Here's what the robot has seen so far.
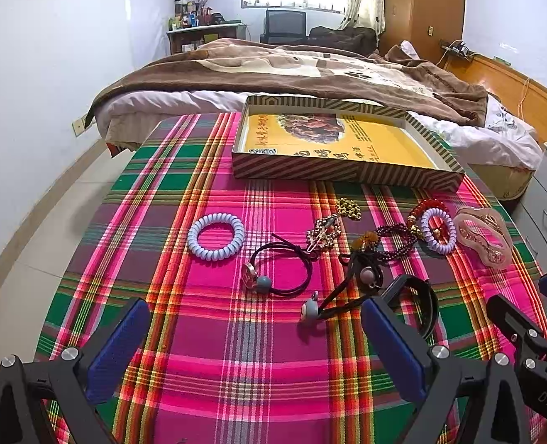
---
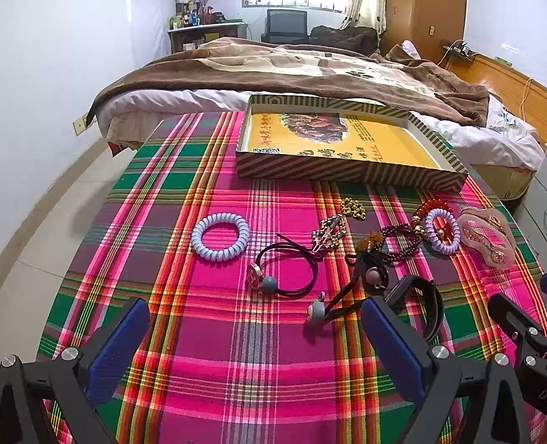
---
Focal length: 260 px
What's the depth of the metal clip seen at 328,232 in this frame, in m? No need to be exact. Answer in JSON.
{"result_m": 0.24}
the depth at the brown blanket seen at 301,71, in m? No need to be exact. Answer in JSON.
{"result_m": 0.94}
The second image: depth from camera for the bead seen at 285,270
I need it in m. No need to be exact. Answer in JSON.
{"result_m": 0.21}
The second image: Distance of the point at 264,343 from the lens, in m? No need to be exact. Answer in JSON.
{"result_m": 0.16}
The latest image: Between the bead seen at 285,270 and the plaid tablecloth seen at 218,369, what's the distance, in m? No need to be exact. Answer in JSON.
{"result_m": 0.10}
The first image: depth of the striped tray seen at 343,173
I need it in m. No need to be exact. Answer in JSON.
{"result_m": 0.29}
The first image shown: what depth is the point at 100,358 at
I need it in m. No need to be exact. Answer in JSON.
{"result_m": 0.06}
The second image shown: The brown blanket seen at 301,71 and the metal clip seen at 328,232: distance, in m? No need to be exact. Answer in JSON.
{"result_m": 0.96}
